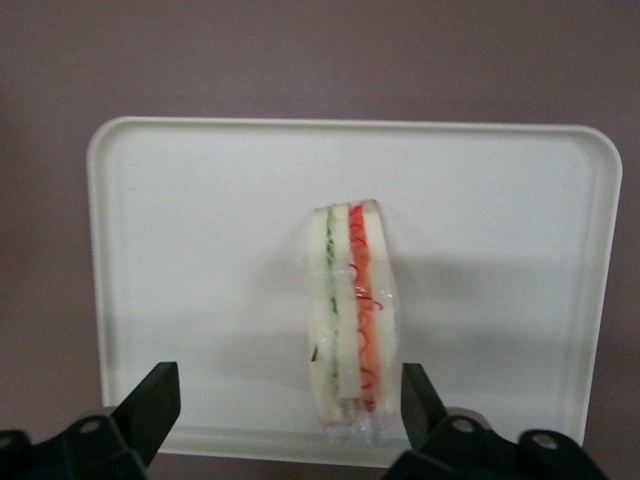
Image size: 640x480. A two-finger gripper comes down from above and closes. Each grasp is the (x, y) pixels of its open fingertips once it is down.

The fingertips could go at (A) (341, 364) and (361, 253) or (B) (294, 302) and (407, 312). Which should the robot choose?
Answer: B

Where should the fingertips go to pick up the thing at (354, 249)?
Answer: [[293, 313], [410, 306]]

